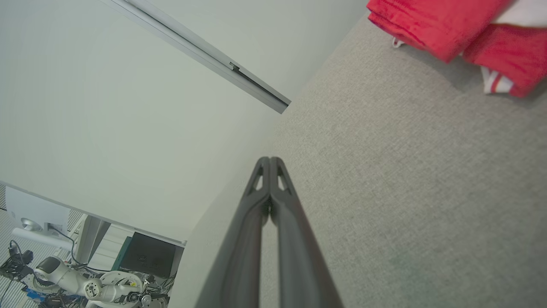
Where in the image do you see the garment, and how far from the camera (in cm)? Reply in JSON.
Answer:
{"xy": [445, 25], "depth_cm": 13.7}

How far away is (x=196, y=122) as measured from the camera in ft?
2.615

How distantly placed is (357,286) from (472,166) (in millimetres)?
119

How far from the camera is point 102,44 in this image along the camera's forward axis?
0.625m

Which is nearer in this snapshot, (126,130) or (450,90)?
(450,90)

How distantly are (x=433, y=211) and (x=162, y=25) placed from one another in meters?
0.771

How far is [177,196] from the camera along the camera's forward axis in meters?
1.027

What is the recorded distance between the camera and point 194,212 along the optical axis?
1.105 metres

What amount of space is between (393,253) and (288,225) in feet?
0.422

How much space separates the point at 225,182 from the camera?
0.986 m

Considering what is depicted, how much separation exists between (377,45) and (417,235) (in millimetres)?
239

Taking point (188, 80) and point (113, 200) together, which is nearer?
point (188, 80)

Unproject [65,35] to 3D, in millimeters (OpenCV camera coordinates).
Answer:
(-630, -351, 601)

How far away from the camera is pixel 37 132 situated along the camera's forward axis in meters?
0.775

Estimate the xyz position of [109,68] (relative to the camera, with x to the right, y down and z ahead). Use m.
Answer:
(-0.531, -0.269, 0.666)

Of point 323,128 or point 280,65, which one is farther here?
point 280,65

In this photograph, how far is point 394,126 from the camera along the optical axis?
0.191m

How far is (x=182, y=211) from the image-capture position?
1.095 m
